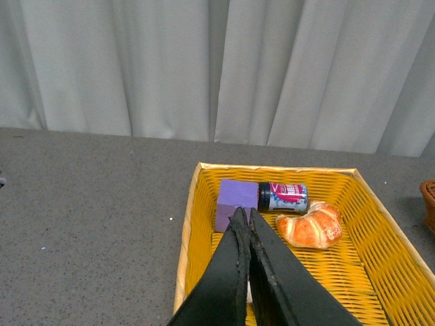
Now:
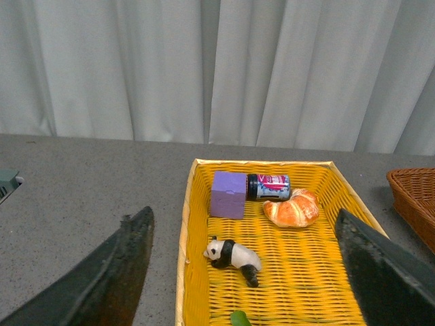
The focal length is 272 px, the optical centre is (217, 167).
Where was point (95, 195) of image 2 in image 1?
[84, 202]
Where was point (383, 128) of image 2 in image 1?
[411, 129]
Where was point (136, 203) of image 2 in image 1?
[130, 212]
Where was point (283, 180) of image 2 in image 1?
[300, 191]
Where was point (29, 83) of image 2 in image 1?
[14, 71]
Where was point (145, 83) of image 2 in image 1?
[144, 73]
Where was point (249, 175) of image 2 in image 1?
[260, 184]
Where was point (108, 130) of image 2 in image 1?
[103, 125]
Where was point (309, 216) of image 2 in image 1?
[331, 237]
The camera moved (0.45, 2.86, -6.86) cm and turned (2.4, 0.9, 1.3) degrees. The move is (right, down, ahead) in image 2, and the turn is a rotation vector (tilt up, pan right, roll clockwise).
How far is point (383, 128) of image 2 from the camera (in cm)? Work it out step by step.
Match in image 1: (411, 129)
Lens distortion: small
With the camera's turn undone = (411, 129) rotated by (-2.4, -0.9, -1.3) degrees = (403, 137)
Shift in x = 403 - 383 = 20 px
Pixels from centre = 403 - 217 = 186 px
Depth = (focal length · move right - pixels from centre · move ahead) / shift = (272 · 0.45 - 186 · (-6.86)) / 20 = (122.4 - (-1275.96)) / 20 = 1398.36 / 20 = 69.9 cm
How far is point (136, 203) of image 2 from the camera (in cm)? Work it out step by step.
Match in image 1: (130, 212)
Lens distortion: small
With the camera's turn undone = (130, 212) rotated by (-2.4, -0.9, -1.3) degrees = (126, 226)
Shift in y = 226 - 203 = 23 px
Pixels from centre = 226 - 167 = 59 px
Depth = (focal length · move down - pixels from centre · move ahead) / shift = (272 · 2.86 - 59 · (-6.86)) / 23 = (777.92 - (-404.74)) / 23 = 1182.66 / 23 = 51.4 cm
